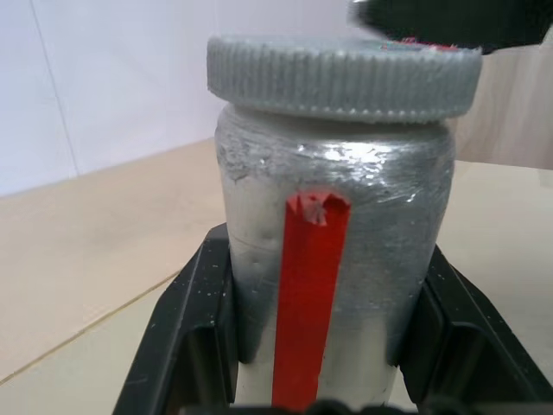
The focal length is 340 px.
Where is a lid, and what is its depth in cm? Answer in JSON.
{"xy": [285, 84], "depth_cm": 5.1}
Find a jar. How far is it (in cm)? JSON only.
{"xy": [337, 117], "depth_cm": 5.1}
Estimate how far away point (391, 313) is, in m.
0.064
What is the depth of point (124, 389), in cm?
5.4
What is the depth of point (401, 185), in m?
0.055
